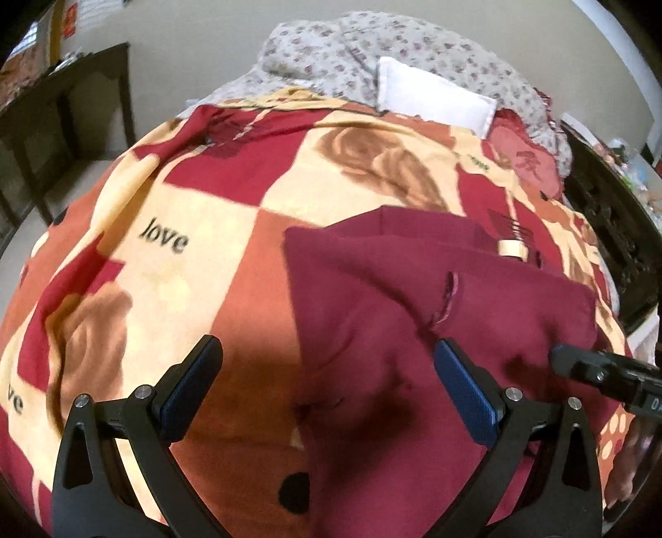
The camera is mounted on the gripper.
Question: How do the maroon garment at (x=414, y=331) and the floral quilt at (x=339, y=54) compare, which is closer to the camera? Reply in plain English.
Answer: It's the maroon garment.

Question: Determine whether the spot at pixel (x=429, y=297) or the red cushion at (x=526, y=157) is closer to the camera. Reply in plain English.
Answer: That's the spot at pixel (x=429, y=297).

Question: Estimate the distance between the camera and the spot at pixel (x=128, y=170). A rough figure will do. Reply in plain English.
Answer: Estimated at 19 centimeters.

